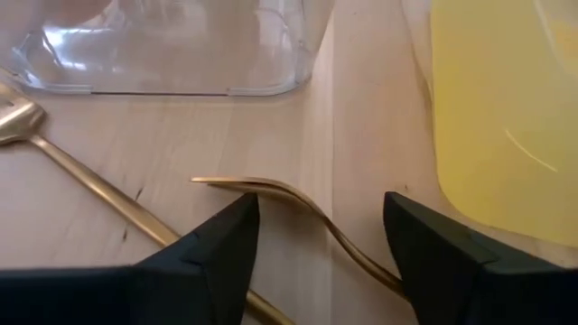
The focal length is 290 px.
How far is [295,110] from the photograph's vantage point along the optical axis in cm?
13.7

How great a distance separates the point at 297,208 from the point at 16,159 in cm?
10.9

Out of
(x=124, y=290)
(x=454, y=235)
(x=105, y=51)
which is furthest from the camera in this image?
(x=105, y=51)

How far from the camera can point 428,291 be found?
7.5 centimetres

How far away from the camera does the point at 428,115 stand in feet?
0.471

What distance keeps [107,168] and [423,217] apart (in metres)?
0.113

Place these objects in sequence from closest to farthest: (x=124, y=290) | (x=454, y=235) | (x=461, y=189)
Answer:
(x=124, y=290) → (x=454, y=235) → (x=461, y=189)

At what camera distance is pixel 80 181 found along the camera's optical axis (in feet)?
0.357

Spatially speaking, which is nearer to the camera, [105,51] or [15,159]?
[15,159]

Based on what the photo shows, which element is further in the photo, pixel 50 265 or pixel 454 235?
pixel 50 265

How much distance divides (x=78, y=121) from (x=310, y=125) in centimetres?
9.9

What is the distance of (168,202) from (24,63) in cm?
10.3

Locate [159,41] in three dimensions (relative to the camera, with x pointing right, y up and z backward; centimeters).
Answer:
(-6.7, 6.2, -15.2)

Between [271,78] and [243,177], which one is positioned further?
[271,78]

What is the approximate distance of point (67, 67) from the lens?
0.137 m

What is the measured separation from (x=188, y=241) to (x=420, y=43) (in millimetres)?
172

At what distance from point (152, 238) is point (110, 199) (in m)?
0.023

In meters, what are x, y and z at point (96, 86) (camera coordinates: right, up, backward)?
(-0.087, 0.034, -0.133)

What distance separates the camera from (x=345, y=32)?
0.565 ft

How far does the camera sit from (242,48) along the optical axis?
0.511ft

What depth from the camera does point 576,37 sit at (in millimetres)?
185

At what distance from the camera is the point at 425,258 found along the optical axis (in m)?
0.075

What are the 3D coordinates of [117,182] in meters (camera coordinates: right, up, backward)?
(-0.064, -0.008, -0.110)
